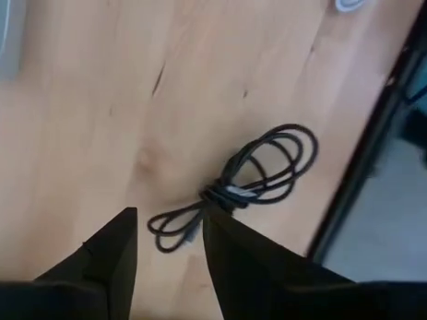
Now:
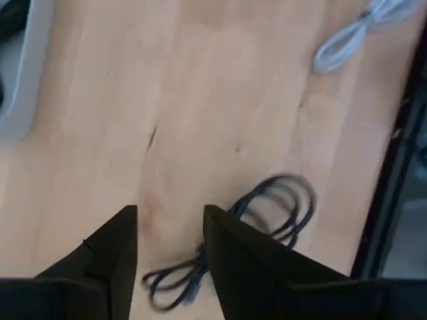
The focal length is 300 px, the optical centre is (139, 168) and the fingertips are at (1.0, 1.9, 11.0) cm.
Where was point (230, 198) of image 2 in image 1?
[233, 145]
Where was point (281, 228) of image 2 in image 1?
[280, 174]
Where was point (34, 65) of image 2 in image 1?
out of view
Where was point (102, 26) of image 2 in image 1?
out of view
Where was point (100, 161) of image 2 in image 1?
[100, 106]
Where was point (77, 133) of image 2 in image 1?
[73, 72]
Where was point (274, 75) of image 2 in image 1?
[291, 14]
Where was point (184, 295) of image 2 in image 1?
[186, 237]
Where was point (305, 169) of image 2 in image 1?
[306, 115]
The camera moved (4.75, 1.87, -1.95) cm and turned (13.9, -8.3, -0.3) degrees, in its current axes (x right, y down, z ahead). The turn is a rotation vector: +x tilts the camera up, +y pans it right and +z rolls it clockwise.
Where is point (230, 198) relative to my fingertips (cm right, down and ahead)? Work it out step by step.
Match in image 1: (233, 145)
Lens distortion: small
Without the rotation = (233, 145) rotated by (-13.9, 8.3, 0.3) degrees = (285, 220)
Disparity in x = 285 − 230 = 55 px
Pixels from centre = 285 − 139 = 146 px
Depth = (focal length × move right − pixels from centre × move ahead) / disparity = (300 × 4.75 − 146 × (-1.95)) / 55 = (1425 − (-284.7)) / 55 = 1709.7 / 55 = 31.1 cm
Right of the camera = (x − centre x) × depth / focal length = (230 − 139) × 31.1 / 300 = 9.4 cm
Down from the camera = (y − centre y) × depth / focal length = (198 − 168) × 31.1 / 300 = 3.1 cm
From the fingertips = (right, down, depth) − fingertips = (9.4, 3.1, 31.1) − (1.0, 1.9, 11.0) = (8.4, 1.2, 20.1) cm
Between the fingers? no
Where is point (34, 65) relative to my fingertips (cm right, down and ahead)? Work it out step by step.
Match in image 1: out of view, so can't triangulate
Depth ≈ 29.6 cm
Right of the camera = (x − centre x) × depth / focal length = (34 − 139) × 29.6 / 300 = -10.4 cm
Down from the camera = (y − centre y) × depth / focal length = (65 − 168) × 29.6 / 300 = -10.2 cm
From the fingertips = (right, down, depth) − fingertips = (-10.4, -10.2, 29.6) − (1.0, 1.9, 11.0) = (-11.4, -12.1, 18.6) cm
Between the fingers? no
